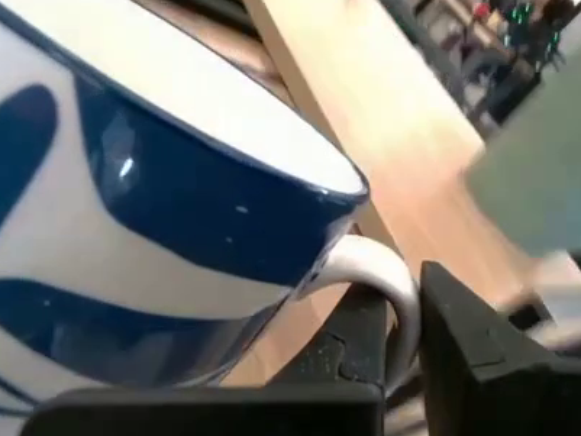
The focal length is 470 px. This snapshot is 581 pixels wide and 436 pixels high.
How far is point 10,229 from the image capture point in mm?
70

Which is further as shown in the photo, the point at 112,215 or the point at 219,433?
the point at 112,215

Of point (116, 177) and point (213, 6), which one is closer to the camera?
point (116, 177)

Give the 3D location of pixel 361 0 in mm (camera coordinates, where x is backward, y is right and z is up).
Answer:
(-451, 70, 211)

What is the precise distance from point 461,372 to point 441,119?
30.2 cm

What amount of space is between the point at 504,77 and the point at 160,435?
3507 mm

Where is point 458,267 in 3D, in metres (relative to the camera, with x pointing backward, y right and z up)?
(-0.198, 0.073, -0.021)

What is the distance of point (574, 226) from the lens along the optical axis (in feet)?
0.791

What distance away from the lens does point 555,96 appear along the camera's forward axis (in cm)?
23.1

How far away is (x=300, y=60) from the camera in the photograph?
0.817 ft

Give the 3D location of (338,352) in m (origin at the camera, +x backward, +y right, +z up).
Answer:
(-0.072, 0.007, -0.021)

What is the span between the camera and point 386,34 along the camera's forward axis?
420 millimetres

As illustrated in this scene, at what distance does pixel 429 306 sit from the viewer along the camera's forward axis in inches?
3.56

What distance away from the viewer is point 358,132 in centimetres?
23.1

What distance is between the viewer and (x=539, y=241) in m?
0.252

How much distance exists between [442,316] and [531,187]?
189 mm

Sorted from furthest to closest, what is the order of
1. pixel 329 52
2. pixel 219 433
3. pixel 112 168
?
1. pixel 329 52
2. pixel 112 168
3. pixel 219 433

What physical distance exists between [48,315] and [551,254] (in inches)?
10.51

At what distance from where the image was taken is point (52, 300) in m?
0.075

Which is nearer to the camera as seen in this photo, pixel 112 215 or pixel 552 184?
pixel 112 215

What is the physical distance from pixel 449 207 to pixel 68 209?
0.201 m

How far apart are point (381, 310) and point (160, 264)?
4.1 centimetres

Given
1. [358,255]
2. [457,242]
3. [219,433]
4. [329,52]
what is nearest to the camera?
[219,433]
